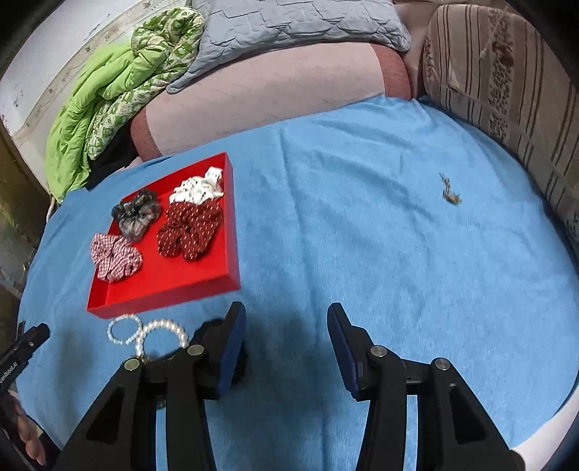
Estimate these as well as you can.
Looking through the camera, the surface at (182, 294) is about 8.4 inches away.
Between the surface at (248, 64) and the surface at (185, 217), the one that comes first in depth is the surface at (185, 217).
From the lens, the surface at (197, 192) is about 11.5 inches away.
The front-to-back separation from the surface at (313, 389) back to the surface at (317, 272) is 2.6 inches.
